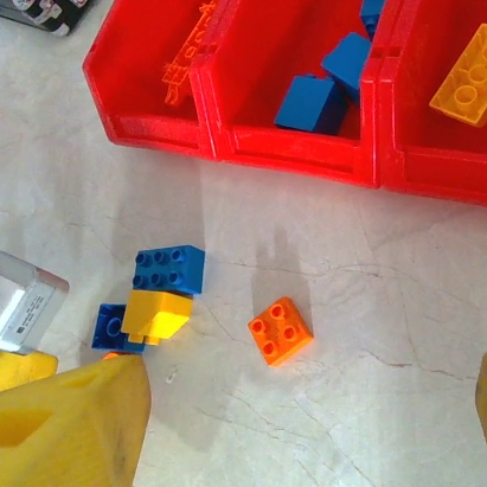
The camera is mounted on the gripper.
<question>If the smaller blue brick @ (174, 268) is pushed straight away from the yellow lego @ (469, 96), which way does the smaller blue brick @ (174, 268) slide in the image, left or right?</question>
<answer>left</answer>
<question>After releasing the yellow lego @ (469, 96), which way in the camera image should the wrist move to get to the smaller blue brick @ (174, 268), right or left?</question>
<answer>left</answer>
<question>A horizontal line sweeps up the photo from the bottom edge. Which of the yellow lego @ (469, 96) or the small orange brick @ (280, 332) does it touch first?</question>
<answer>the small orange brick</answer>
